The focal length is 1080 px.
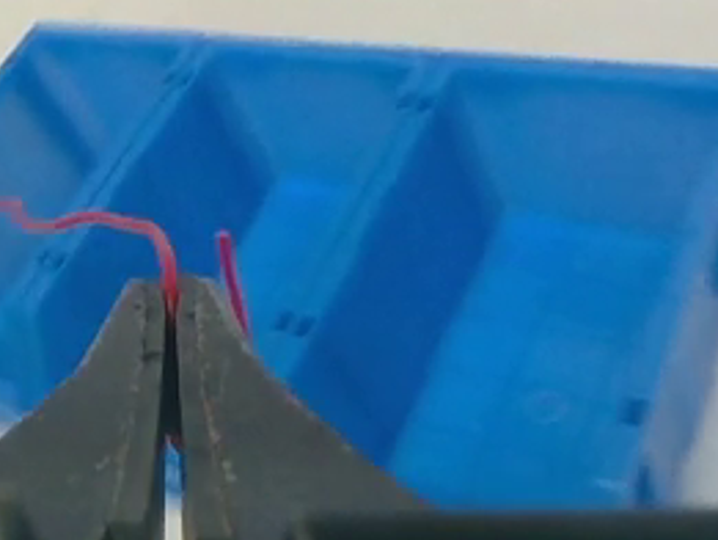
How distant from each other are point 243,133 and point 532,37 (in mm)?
201

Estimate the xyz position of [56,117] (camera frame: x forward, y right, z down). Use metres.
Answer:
(0.716, -0.208, -0.105)

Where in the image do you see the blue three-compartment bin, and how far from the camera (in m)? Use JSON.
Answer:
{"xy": [480, 213], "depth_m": 0.595}

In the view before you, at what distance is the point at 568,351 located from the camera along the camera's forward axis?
0.55m

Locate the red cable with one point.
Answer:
(108,219)

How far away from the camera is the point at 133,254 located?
22.95 inches

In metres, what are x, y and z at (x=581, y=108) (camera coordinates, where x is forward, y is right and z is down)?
(0.531, 0.104, -0.078)

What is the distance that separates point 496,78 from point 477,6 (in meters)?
0.23

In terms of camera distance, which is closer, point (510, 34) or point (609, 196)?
point (609, 196)

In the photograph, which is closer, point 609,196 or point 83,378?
point 83,378

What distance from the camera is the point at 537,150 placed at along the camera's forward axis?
566 millimetres

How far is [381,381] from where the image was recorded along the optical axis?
52.7cm

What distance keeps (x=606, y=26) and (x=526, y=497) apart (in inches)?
12.74

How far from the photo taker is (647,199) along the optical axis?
559mm

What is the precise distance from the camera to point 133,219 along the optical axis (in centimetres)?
58.0

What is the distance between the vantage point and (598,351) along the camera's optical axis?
54.8 centimetres

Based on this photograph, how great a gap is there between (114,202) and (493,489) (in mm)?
238

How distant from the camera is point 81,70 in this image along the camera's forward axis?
696mm
